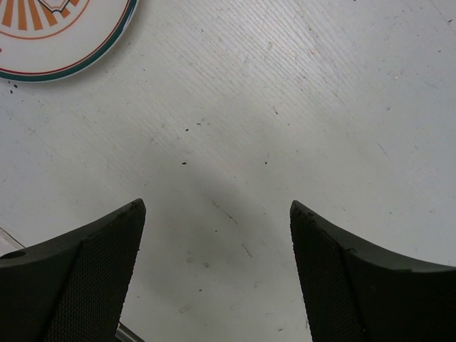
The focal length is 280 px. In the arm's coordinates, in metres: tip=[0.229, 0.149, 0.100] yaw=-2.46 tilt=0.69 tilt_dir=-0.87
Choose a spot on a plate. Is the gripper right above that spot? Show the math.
Plate: pixel (51, 38)
Spot straight below the gripper: (222, 174)
Error right in the picture ~ -0.129 m
Error up in the picture ~ 0.105 m
Picture right, in the arm's axes = (cos(yaw), sin(yaw)) = (cos(-2.46), sin(-2.46)) = (-0.777, -0.630)
Picture up, in the arm's axes = (-sin(yaw), cos(yaw)) = (0.630, -0.777)
Move = error right * picture right + error up * picture up = -0.129 * (-0.777, -0.630) + 0.105 * (0.630, -0.777) = (0.166, 0.000) m
Goal = tip + move = (0.229, 0.149) + (0.166, 0.000) = (0.395, 0.149) m
Length of the move = sqrt(0.166**2 + 0.000**2) = 0.166 m
Lined up (within 0.02 m)? 0.166 >= 0.02, so no
